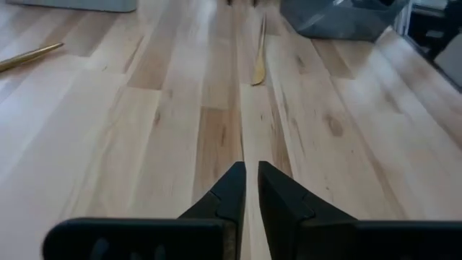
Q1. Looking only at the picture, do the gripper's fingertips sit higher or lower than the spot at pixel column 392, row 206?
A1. higher

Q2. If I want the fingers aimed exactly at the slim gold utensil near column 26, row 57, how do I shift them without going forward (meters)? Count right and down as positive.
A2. -0.234, -0.046

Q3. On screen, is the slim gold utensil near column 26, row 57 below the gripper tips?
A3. no

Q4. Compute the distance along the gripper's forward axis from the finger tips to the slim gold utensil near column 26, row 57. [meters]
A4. 0.166

